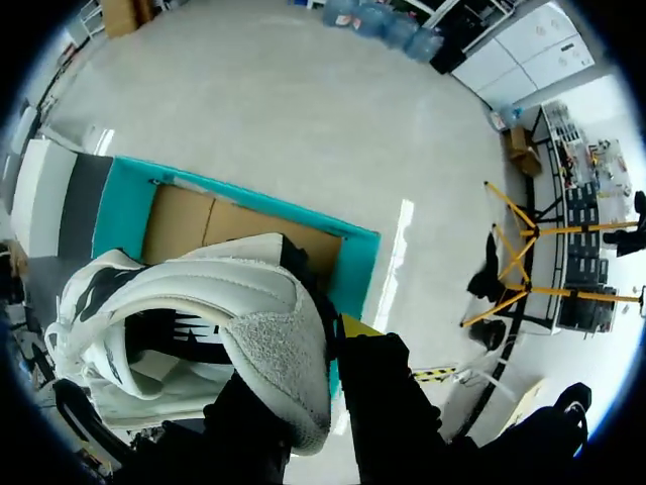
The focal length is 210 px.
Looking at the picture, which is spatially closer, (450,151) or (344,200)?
(344,200)

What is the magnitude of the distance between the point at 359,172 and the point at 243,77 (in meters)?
1.068

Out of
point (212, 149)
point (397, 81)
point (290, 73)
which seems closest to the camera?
point (212, 149)

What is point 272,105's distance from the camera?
114.2 centimetres

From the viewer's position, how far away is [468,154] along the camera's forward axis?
4.877 ft

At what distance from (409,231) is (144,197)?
1351mm

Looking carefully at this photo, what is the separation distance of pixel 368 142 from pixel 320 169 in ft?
1.268

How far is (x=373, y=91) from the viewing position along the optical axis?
4.292 ft

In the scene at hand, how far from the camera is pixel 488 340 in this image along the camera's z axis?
1.208m

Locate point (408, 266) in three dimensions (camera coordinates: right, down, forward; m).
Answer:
(0.540, 0.179, 1.304)

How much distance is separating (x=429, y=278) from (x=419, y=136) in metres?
1.041

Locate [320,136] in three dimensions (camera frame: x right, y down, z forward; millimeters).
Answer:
(-26, -620, 1205)

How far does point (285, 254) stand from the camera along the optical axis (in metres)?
0.123

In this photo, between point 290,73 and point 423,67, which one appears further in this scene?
point 423,67

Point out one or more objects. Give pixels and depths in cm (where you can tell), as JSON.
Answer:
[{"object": "shoe", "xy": [202, 303]}, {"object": "open shoebox", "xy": [242, 197], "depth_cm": 25.0}]

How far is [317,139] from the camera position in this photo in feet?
3.943

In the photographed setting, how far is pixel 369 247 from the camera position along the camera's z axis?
0.271 meters

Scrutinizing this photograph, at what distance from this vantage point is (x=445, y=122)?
1.450m
